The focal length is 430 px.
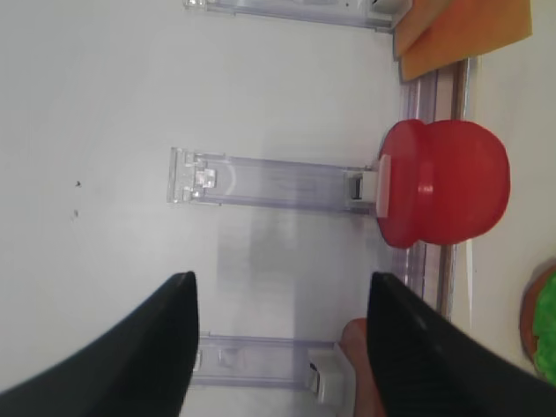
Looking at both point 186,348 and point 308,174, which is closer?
point 186,348

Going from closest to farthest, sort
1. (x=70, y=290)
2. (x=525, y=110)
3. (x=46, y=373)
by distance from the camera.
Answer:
(x=46, y=373), (x=70, y=290), (x=525, y=110)

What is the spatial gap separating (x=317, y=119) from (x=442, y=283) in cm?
15.3

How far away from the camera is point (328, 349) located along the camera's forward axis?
0.316 metres

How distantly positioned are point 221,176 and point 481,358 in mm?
251

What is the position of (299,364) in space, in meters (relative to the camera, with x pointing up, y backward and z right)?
(-0.112, -0.318, 0.015)

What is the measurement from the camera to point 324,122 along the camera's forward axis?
31.9 cm

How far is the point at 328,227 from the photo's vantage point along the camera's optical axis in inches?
12.58

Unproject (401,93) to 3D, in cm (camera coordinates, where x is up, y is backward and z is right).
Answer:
(8.8, -32.5, 9.4)

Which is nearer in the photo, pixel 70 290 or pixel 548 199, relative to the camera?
pixel 70 290

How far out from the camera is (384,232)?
28.5 centimetres

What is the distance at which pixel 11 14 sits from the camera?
0.299 metres

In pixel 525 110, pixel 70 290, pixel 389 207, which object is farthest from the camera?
pixel 525 110

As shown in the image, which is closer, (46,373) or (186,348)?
(46,373)

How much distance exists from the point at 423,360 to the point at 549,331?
29.2 cm

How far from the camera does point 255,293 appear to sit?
0.314 meters

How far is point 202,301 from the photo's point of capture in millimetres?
311

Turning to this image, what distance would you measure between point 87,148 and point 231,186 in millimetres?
103

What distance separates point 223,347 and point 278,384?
0.156ft

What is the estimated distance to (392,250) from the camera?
32.5 centimetres

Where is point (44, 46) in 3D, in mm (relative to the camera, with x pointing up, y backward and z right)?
(114, -301, -163)

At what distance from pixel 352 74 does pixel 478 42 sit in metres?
0.089

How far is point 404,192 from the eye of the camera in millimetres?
257
